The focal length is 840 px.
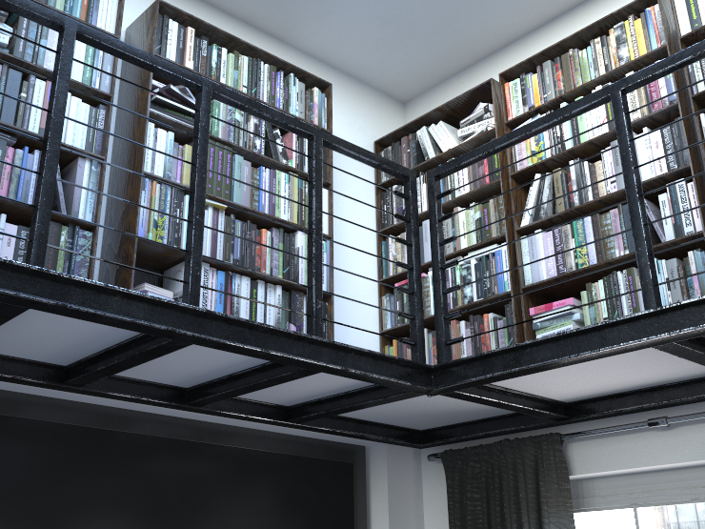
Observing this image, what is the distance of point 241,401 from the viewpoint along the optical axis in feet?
12.1

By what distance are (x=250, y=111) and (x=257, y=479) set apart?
5.68 ft

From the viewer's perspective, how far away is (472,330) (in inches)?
159

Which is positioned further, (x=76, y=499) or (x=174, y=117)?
(x=174, y=117)

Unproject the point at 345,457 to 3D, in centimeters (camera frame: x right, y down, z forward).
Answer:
(-4, 96, 422)

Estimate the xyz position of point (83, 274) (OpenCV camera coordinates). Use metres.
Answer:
(-0.99, 0.04, 3.06)

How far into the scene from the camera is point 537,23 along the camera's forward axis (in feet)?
14.8

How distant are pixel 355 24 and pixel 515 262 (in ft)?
5.10

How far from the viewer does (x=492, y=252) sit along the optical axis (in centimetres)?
405

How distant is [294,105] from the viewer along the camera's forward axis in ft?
13.5

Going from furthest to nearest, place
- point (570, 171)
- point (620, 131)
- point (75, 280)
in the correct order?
point (570, 171)
point (620, 131)
point (75, 280)

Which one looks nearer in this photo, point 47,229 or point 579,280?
point 47,229

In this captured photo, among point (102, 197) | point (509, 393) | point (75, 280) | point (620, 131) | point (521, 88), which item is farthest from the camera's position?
point (521, 88)

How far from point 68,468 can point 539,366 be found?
1813 mm

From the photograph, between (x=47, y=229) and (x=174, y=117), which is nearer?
(x=47, y=229)

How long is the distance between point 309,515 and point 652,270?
207 centimetres

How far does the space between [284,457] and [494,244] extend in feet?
4.63

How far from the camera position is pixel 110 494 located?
332 cm

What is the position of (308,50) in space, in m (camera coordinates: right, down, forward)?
(-0.25, -1.20, 4.67)

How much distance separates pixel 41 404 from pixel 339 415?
1391 mm

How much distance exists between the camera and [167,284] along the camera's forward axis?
3.49 meters

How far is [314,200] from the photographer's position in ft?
10.1

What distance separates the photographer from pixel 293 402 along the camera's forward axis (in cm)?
375
